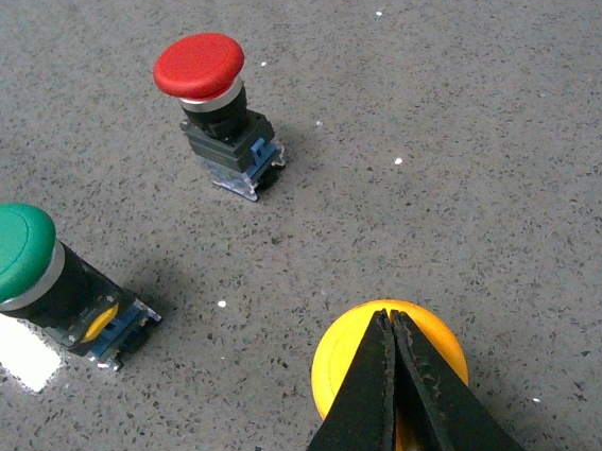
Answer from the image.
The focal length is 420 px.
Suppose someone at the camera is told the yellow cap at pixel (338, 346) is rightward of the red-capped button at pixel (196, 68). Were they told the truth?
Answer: Yes
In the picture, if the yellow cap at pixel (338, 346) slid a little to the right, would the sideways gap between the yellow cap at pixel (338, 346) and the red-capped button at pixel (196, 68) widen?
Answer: Yes
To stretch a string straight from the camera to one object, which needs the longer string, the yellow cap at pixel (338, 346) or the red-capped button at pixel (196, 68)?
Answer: The red-capped button
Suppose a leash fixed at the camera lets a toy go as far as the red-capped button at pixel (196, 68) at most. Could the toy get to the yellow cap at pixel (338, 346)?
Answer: Yes
